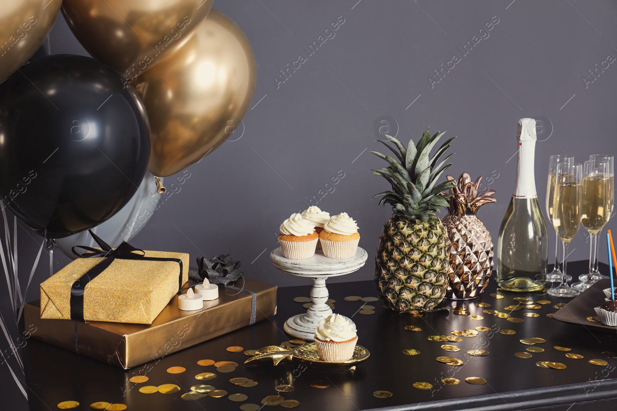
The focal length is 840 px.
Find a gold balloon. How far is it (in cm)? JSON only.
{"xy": [198, 95], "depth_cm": 132.3}
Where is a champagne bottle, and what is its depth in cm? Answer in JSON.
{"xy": [524, 224], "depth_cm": 155.0}
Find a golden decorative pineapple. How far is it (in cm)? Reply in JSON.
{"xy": [467, 240], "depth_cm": 151.1}
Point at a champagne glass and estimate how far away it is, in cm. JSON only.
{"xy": [566, 217], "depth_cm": 151.5}
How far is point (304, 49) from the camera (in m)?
1.651
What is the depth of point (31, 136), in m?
1.134
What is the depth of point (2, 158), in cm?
114.6
